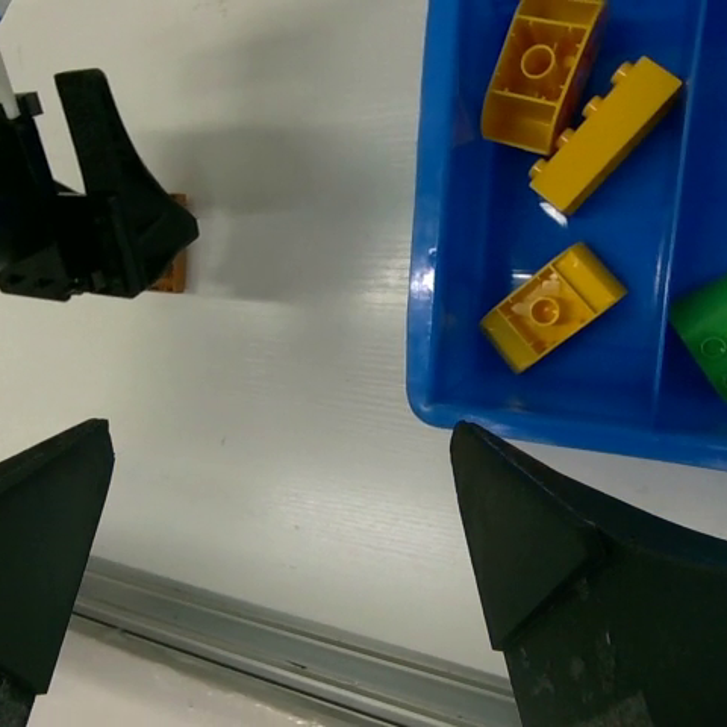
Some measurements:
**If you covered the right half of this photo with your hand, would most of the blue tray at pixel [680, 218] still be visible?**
No

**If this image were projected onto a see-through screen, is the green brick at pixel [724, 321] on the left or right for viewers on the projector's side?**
Right

